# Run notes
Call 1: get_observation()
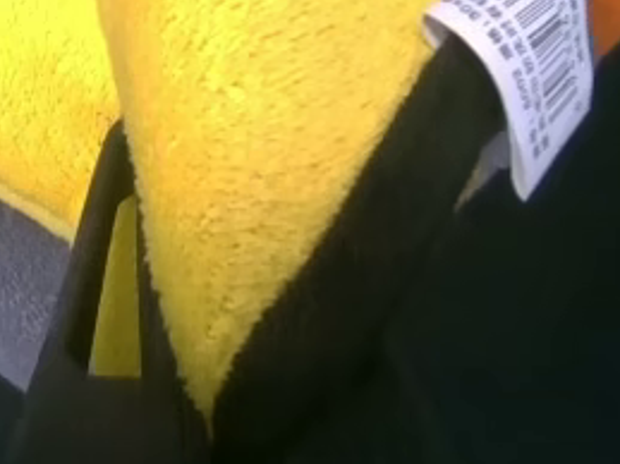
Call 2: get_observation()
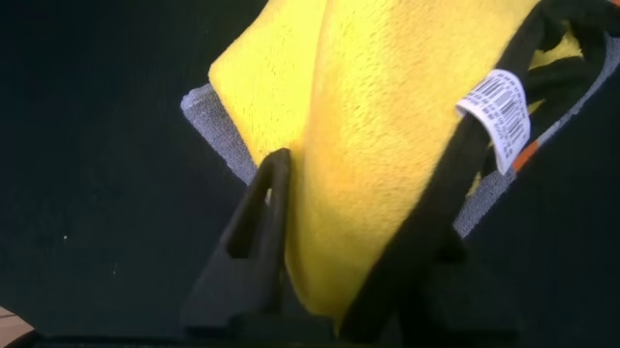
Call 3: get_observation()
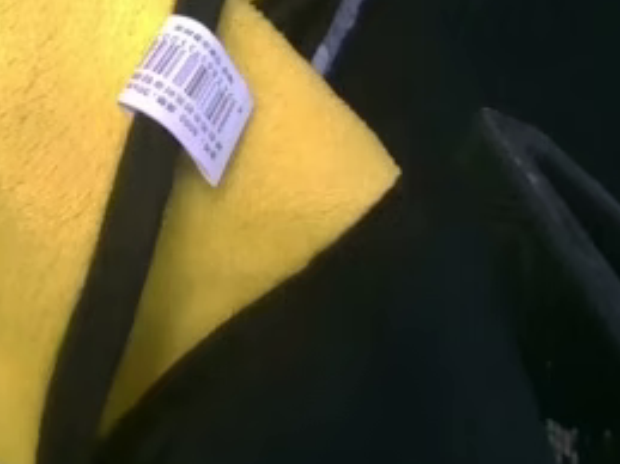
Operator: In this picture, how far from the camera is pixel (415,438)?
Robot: 295 millimetres
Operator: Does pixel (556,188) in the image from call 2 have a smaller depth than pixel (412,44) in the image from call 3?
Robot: Yep
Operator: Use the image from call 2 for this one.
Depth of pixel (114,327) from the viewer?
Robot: 241 millimetres
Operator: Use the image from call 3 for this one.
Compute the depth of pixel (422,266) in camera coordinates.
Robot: 290 millimetres
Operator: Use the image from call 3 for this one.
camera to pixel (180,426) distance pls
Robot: 262 millimetres
